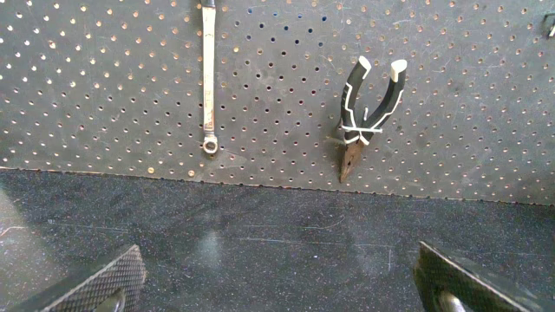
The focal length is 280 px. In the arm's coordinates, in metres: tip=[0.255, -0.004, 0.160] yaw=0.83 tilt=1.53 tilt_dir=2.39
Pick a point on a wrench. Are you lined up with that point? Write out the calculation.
Wrench: pixel (208, 74)
Where the gripper would land if lowered straight down: below the image
Gap right in the image ≈ -0.083 m
Gap up in the image ≈ 0.239 m
Image right, in the arm's axes = (cos(yaw), sin(yaw)) = (cos(0.83), sin(0.83)) = (0.675, 0.738)
Image up, in the arm's axes = (-sin(yaw), cos(yaw)) = (-0.738, 0.675)
Move = gap right * image right + gap up * image up = -0.083 * (0.675, 0.738) + 0.239 * (-0.738, 0.675) = (-0.232, 0.100) m
New position = tip + move = (0.255, -0.004) + (-0.232, 0.100) = (0.023, 0.096) m
Distance to move = sqrt((-0.232)^2 + 0.100^2) = 0.253 m
Lined up (within 0.02 m)? 0.253 >= 0.02, so no
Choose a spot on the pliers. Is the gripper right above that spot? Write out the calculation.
Pliers: pixel (349, 113)
Where the gripper would land if lowered straight down: below the image
Gap right in the image ≈ 0.070 m
Gap up in the image ≈ 0.213 m
Image right, in the arm's axes = (cos(yaw), sin(yaw)) = (cos(0.83), sin(0.83)) = (0.675, 0.738)
Image up, in the arm's axes = (-sin(yaw), cos(yaw)) = (-0.738, 0.675)
Move = gap right * image right + gap up * image up = 0.070 * (0.675, 0.738) + 0.213 * (-0.738, 0.675) = (-0.110, 0.195) m
New position = tip + move = (0.255, -0.004) + (-0.110, 0.195) = (0.145, 0.191) m
Distance to move = sqrt((-0.110)^2 + 0.195^2) = 0.224 m
Lined up (within 0.02 m)? 0.224 >= 0.02, so no
